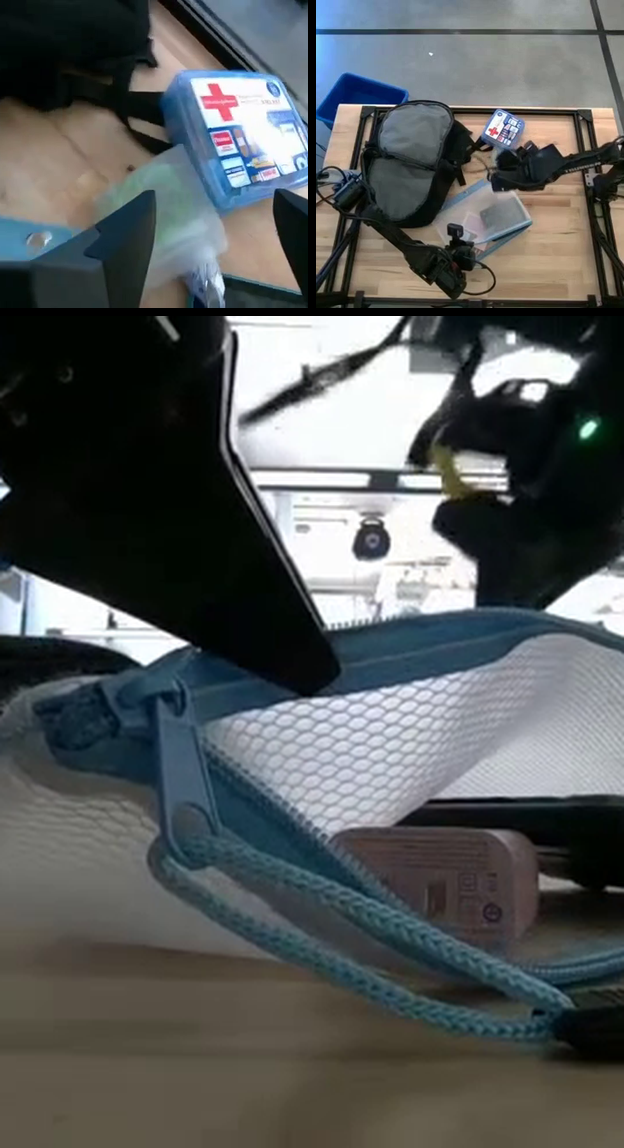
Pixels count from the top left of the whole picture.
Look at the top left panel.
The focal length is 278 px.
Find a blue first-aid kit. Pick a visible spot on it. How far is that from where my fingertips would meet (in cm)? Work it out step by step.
Where the fingertips would meet: pixel (218, 202), depth ≈ 10.9 cm
Blue first-aid kit: pixel (246, 136), depth ≈ 25.6 cm
Ahead = object depth - fingertip depth = 25.6 - 10.9 = 14.7 cm
Right of the fingertips ≈ 4.0 cm
Down from the fingertips ≈ -3.6 cm
Total distance = √(ahead² + right² + down²) = √(14.7² + 4.0² + (-3.6)²) = 15.7 cm
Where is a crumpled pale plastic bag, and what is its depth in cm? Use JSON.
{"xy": [165, 205], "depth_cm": 23.0}
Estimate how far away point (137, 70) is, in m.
0.296
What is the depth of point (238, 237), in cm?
26.6
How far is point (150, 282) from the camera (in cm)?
21.5
